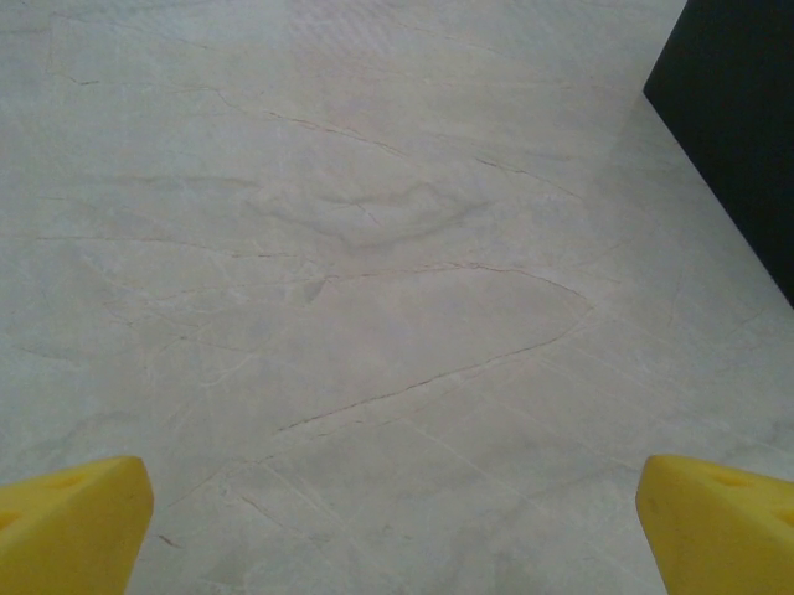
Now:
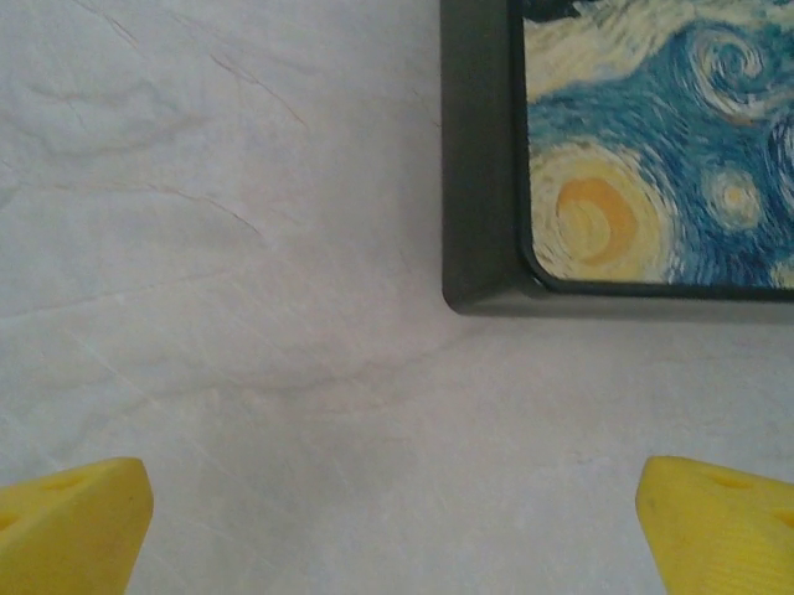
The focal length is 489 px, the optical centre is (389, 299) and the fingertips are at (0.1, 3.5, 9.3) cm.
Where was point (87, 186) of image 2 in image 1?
[391, 271]
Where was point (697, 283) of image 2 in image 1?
out of view
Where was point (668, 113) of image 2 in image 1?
out of view
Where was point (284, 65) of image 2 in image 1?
[541, 157]
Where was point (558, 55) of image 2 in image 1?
out of view
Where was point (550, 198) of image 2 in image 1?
out of view
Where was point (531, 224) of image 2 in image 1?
out of view
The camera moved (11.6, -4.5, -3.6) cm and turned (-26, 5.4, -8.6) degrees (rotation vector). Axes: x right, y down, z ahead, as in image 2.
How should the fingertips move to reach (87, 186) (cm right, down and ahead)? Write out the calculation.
In image 1: (391, 271)
Lens distortion: small
Corrected for the turn = (391, 271) rotated by (26, -5.4, 8.6) degrees = (364, 22)
Disparity in x = 364 - 87 = 277 px
Pixels from centre = 364 - 389 = -25 px
Depth = (focal length * move right - pixels from centre * move ahead) / disparity = (489 * 11.6 - (-25) * (-3.6)) / 277 = (5672.4 - 90) / 277 = 5582.4 / 277 = 20.2 cm
Right of the camera: about -12.7 cm
Down from the camera: about -4.7 cm
From the fingertips = (right, down, depth) - fingertips = (-12.7, -4.7, 20.2) - (0.1, 3.5, 9.3) = (-12.8, -8.2, 10.9) cm
Between the fingers? no
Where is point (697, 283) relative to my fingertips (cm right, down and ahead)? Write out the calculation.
In image 1: out of view, so can't triangulate
Depth: about 14.4 cm
Right of the camera = (x - centre x) * depth / focal length = (697 - 389) * 14.4 / 489 = 9.1 cm
Down from the camera = (y - centre y) * depth / focal length = (283 - 299) * 14.4 / 489 = -0.5 cm
From the fingertips = (right, down, depth) - fingertips = (9.1, -0.5, 14.4) - (0.1, 3.5, 9.3) = (9.0, -4.0, 5.1) cm
Between the fingers? no
